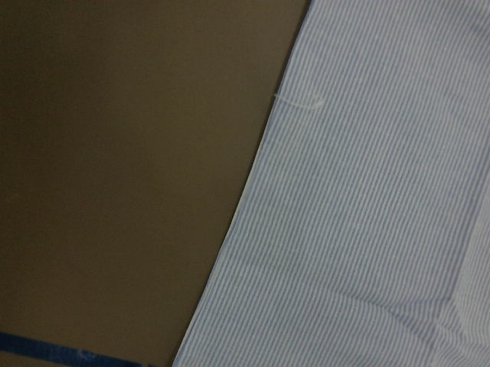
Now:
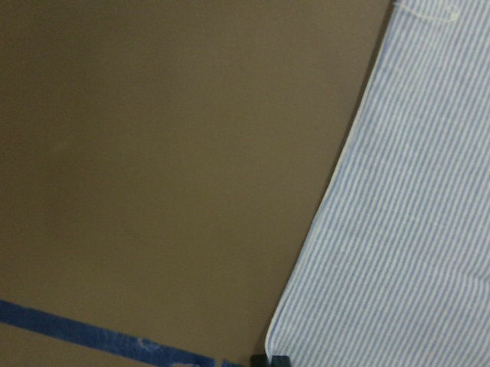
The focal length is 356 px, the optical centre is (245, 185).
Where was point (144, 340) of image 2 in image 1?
[83, 351]
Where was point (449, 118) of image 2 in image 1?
[318, 176]
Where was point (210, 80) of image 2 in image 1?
[139, 146]
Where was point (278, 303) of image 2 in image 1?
[192, 318]
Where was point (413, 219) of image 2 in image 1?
[294, 250]
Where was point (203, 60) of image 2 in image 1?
[133, 130]
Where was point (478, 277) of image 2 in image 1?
[342, 293]
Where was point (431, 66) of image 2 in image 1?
[305, 138]
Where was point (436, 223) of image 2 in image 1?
[310, 253]
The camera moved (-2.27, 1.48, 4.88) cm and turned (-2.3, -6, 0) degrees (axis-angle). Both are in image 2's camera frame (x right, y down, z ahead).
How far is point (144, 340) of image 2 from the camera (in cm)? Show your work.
Match in image 1: (83, 351)
Lens distortion: small
Corrected for the turn = (83, 351) rotated by (2.3, 6, 0) degrees = (128, 328)
Shift in x = 128 − 144 = -16 px
Pixels from centre = 128 − 245 = -117 px
Depth = (focal length × move right − pixels from centre × move ahead) / shift = (356 × (-2.27) − (-117) × 4.88) / (-16) = (-808.12 − (-570.96)) / (-16) = -237.16 / (-16) = 14.8 cm
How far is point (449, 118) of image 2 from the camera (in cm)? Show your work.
Match in image 1: (318, 176)
Lens distortion: small
Corrected for the turn = (318, 176) rotated by (2.3, 6, 0) degrees = (358, 161)
Shift in x = 358 − 449 = -91 px
Pixels from centre = 358 − 245 = 113 px
Depth = (focal length × move right − pixels from centre × move ahead) / shift = (356 × (-2.27) − 113 × 4.88) / (-91) = (-808.12 − 551.44) / (-91) = -1359.56 / (-91) = 14.9 cm
